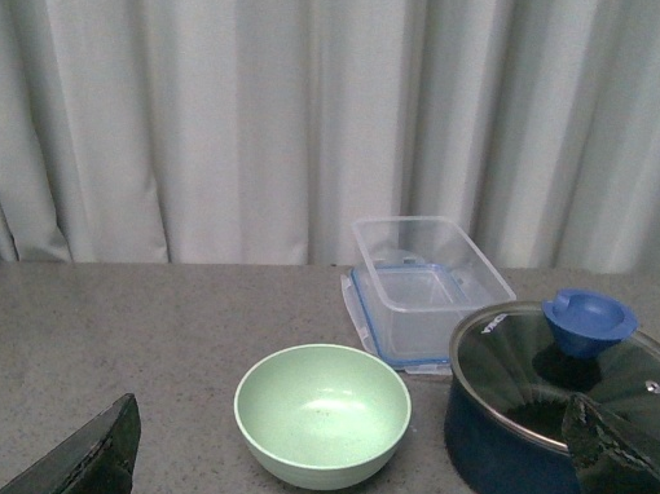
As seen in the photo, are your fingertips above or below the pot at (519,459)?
above
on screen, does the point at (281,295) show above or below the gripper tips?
above
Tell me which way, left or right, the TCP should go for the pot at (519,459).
right
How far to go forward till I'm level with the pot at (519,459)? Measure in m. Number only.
0.162
